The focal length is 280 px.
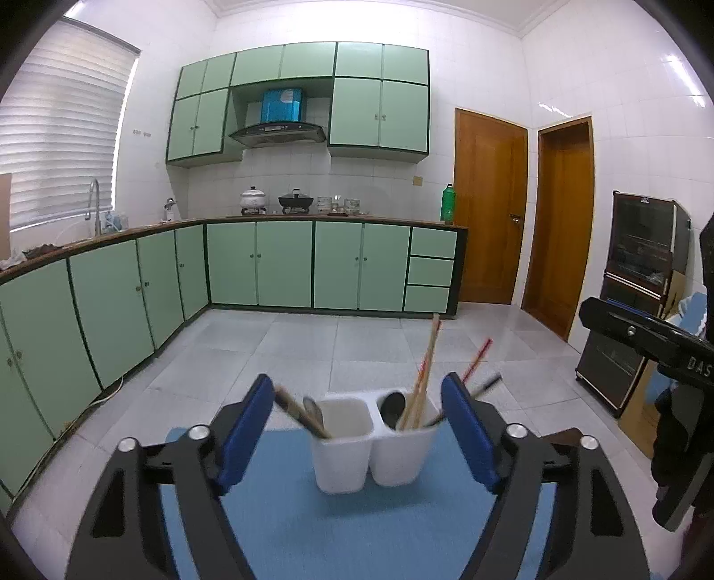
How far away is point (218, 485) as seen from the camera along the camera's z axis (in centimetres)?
6.4

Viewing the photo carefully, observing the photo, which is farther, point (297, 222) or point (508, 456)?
point (297, 222)

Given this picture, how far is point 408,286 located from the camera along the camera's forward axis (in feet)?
6.879

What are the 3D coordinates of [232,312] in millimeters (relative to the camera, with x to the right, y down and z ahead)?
(-1028, 75, 2098)

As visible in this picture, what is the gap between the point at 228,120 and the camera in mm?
1748

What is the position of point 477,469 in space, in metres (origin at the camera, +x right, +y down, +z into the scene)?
(0.043, 0.059, 0.077)

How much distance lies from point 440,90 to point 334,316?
7.852 ft

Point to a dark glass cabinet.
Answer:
(638, 277)

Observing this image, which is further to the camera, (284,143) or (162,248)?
(284,143)

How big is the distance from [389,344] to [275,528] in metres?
1.566

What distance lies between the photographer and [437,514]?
258 mm

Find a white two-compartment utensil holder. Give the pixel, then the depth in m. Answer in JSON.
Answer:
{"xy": [371, 446], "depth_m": 0.266}

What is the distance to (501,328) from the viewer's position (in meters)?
2.081

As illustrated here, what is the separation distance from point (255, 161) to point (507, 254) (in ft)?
8.812

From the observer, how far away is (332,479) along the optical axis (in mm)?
277

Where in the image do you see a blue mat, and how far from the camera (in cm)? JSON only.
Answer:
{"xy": [357, 527], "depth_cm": 24.4}

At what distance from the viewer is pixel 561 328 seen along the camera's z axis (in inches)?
78.77

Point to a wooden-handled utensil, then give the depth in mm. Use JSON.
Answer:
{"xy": [299, 413], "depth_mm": 211}

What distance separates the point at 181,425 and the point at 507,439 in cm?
124.5

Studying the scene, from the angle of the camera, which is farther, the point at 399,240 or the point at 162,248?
the point at 399,240

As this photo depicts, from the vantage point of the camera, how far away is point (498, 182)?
7.502ft
